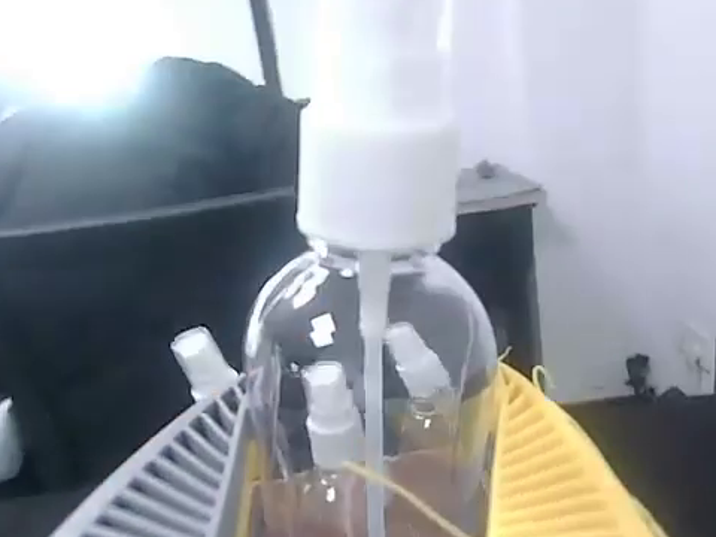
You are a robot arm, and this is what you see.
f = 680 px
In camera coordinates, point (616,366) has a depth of 5.4 feet.
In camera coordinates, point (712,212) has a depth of 4.1 feet.
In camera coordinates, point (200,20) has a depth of 5.9 feet.
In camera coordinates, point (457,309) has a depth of 0.4 feet.
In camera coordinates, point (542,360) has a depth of 5.5 feet.
